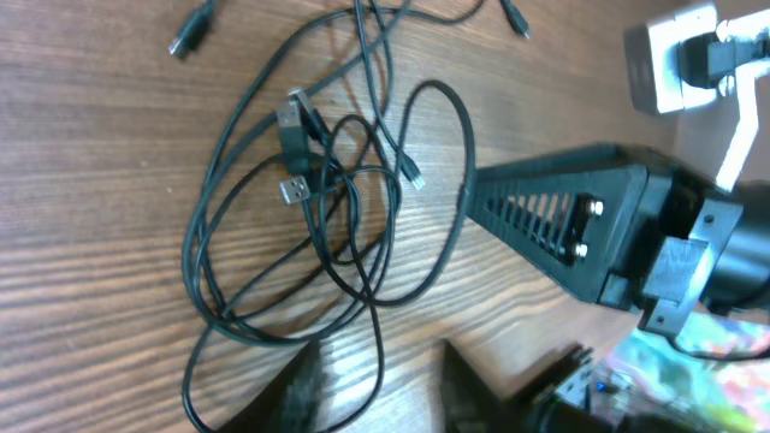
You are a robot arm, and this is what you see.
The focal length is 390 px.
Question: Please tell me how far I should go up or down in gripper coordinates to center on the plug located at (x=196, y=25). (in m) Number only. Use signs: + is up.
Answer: 0.073

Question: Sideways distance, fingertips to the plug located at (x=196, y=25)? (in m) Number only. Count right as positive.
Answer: -0.086

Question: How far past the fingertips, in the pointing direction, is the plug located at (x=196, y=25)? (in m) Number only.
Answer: 0.127

